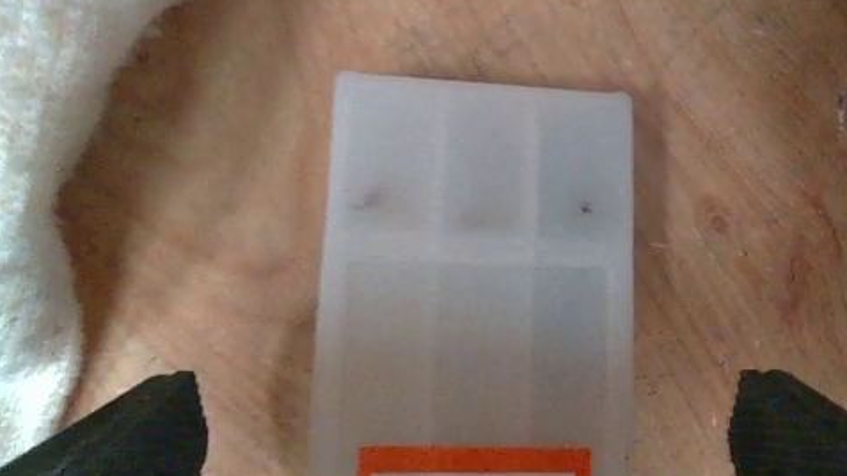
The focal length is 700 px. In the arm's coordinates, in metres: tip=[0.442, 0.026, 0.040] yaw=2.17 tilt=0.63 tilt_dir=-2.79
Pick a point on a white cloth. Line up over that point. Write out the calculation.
White cloth: pixel (6, 86)
Spot straight below the gripper: (459, 401)
Error right in the image: about -0.057 m
Error up in the image: about 0.040 m
Image right, in the arm's axes = (cos(yaw), sin(yaw)) = (cos(2.17), sin(2.17)) = (-0.564, 0.826)
Image up, in the arm's axes = (-sin(yaw), cos(yaw)) = (-0.826, -0.564)
Move = error right * image right + error up * image up = -0.057 * (-0.564, 0.826) + 0.040 * (-0.826, -0.564) = (-0.001, -0.070) m
Target = tip + move = (0.442, 0.026) + (-0.001, -0.070) = (0.441, -0.044) m
Length of the move = sqrt((-0.001)^2 + (-0.070)^2) = 0.070 m
Already lined up (within 0.02 m)? 0.070 >= 0.02, so no
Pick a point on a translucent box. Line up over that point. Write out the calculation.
Translucent box: pixel (476, 263)
Spot straight below the gripper: (459, 401)
Error right in the image: about 0.002 m
Error up in the image: about 0.021 m
Image right, in the arm's axes = (cos(yaw), sin(yaw)) = (cos(2.17), sin(2.17)) = (-0.564, 0.826)
Image up, in the arm's axes = (-sin(yaw), cos(yaw)) = (-0.826, -0.564)
Move = error right * image right + error up * image up = 0.002 * (-0.564, 0.826) + 0.021 * (-0.826, -0.564) = (-0.018, -0.010) m
Target = tip + move = (0.442, 0.026) + (-0.018, -0.010) = (0.424, 0.016) m
Length of the move = sqrt((-0.018)^2 + (-0.010)^2) = 0.021 m
Already lined up (within 0.02 m)? 0.021 >= 0.02, so no
